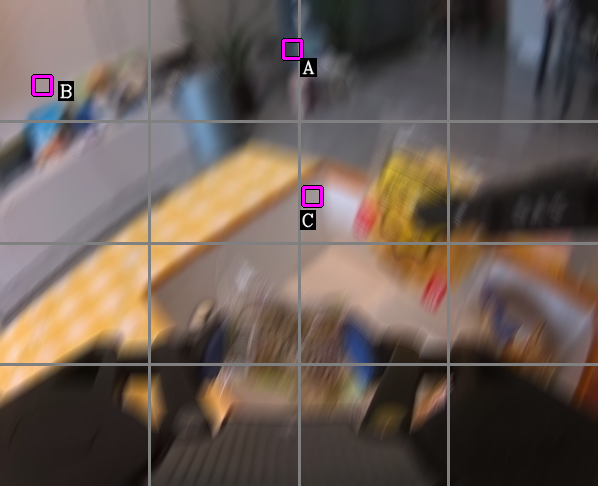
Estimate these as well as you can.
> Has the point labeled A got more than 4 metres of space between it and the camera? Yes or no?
no
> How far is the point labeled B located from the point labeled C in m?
approx. 1.569 metres
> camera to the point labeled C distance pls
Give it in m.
approx. 0.312 metres
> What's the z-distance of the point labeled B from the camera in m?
approx. 1.061 metres
